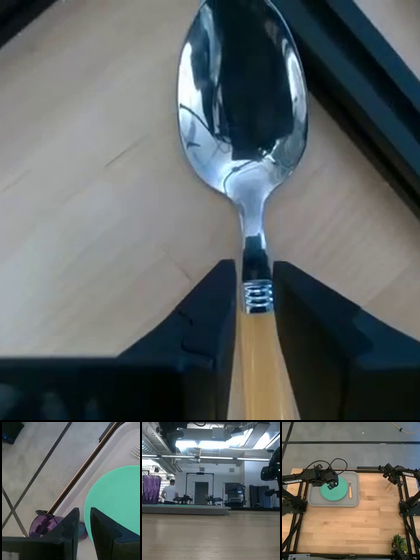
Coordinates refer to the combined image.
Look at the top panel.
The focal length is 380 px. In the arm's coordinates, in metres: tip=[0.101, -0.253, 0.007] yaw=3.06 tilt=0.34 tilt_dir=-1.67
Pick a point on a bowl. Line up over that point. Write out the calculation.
Bowl: at (244, 105)
Spot straight below the gripper: (258, 266)
Offset right in the image ≈ -0.005 m
Offset up in the image ≈ 0.052 m
Image right, in the arm's axes = (cos(yaw), sin(yaw)) = (cos(3.06), sin(3.06)) = (-0.997, 0.082)
Image up, in the arm's axes = (-sin(yaw), cos(yaw)) = (-0.082, -0.997)
Move = offset right · image right + offset up · image up = -0.005 · (-0.997, 0.082) + 0.052 · (-0.082, -0.997) = (0.001, -0.052) m
Goal = tip + move = (0.101, -0.253) + (0.001, -0.052) = (0.102, -0.305) m
Length of the move = √(0.001² + (-0.052)²) = 0.052 m
Lined up before the move (within 0.02 m)? 0.052 ≥ 0.02, so no
